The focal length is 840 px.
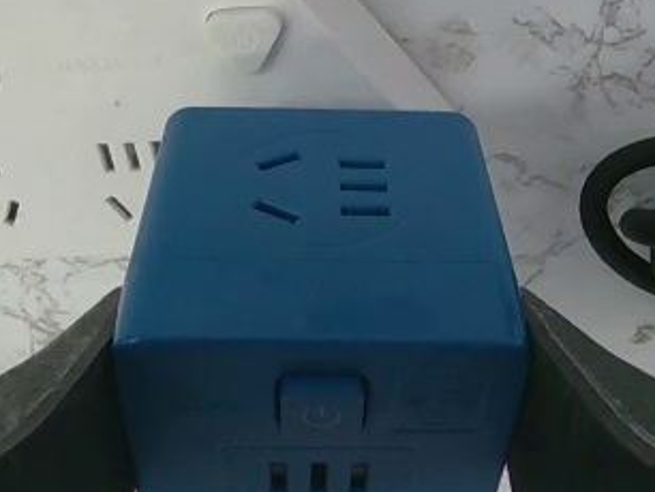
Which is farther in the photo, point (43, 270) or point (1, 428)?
point (43, 270)

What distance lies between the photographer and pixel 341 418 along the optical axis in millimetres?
125

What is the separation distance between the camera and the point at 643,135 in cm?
21.0

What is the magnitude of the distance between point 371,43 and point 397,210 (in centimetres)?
6.0

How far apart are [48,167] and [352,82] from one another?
0.245ft

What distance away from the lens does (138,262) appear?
0.127 m

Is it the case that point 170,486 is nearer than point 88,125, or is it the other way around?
point 170,486

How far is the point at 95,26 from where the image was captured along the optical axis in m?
0.173

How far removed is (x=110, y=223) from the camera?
0.660 ft

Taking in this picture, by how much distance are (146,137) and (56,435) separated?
0.100 meters

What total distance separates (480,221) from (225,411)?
5.0 cm

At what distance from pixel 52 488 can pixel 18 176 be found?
0.117 m

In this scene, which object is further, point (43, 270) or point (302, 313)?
point (43, 270)

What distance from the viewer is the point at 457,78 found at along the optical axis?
21.0 cm

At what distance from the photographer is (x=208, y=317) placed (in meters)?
0.119

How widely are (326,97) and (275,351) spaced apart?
0.076 meters

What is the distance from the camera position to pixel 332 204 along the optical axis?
5.37 inches

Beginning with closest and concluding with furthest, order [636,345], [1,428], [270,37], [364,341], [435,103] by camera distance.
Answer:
1. [1,428]
2. [364,341]
3. [270,37]
4. [435,103]
5. [636,345]

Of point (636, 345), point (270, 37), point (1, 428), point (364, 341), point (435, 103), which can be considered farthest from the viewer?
point (636, 345)

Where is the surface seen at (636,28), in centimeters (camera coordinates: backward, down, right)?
(-19.9, -5.3, 7.5)

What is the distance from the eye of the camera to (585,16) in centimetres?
20.0

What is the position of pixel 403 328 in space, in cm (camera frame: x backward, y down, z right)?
(-11.8, 1.1, 1.1)

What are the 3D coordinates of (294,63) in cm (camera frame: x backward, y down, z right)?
(-17.4, -3.8, -0.7)
